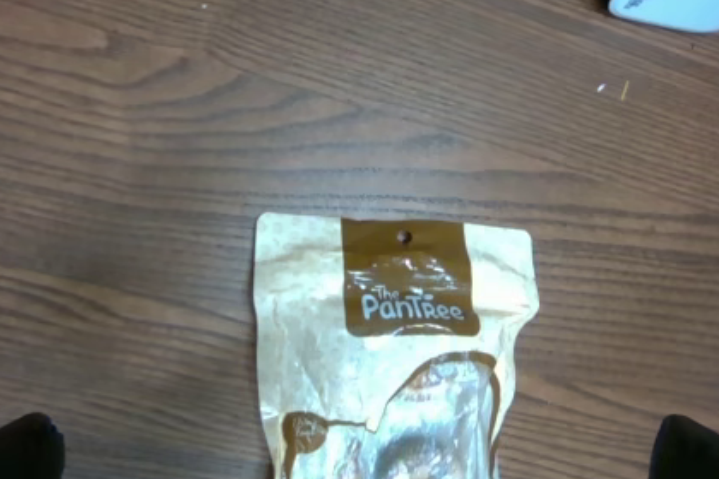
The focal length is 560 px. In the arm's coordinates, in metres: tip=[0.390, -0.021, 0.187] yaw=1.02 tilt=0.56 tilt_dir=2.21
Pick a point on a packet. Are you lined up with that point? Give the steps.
Packet: pixel (394, 301)
Where the gripper would land: (261, 339)
Error right in the image ~ 0.068 m
Error up in the image ~ 0.019 m
Image right, in the arm's axes = (cos(yaw), sin(yaw)) = (cos(1.02), sin(1.02)) = (0.523, 0.852)
Image up, in the arm's axes = (-sin(yaw), cos(yaw)) = (-0.852, 0.523)
Move = error right * image right + error up * image up = 0.068 * (0.523, 0.852) + 0.019 * (-0.852, 0.523) = (0.019, 0.068) m
Target = tip + move = (0.390, -0.021) + (0.019, 0.068) = (0.409, 0.047) m
Distance to move = sqrt(0.019**2 + 0.068**2) = 0.071 m
Lined up (within 0.02 m)? 0.071 >= 0.02, so no
